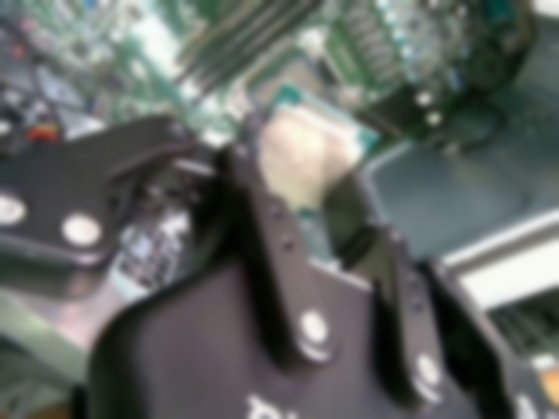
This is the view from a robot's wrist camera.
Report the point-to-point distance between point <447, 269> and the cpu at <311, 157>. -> Estimated: 0.068 metres.
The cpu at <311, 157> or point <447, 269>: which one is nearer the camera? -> I'd say point <447, 269>.
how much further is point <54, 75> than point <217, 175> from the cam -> It's 0.187 metres farther away.
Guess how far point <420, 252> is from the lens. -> Approximately 0.215 metres.
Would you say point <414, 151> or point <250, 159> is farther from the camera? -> Point <414, 151> is the more distant one.
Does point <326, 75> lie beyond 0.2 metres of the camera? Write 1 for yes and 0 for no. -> 1
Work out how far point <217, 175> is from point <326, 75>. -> I'd say 0.202 metres.
